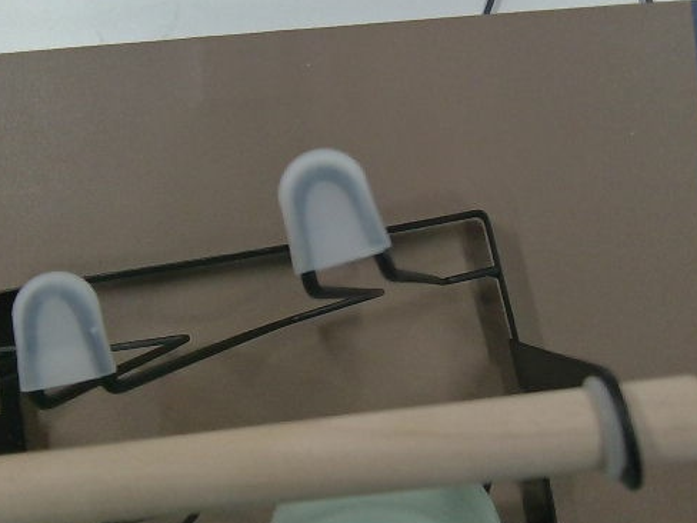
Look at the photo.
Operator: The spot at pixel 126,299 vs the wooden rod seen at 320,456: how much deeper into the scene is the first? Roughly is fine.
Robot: Around 20 centimetres.
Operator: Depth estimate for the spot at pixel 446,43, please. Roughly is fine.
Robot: Around 30 centimetres.
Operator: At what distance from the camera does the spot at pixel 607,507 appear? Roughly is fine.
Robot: Around 27 centimetres.
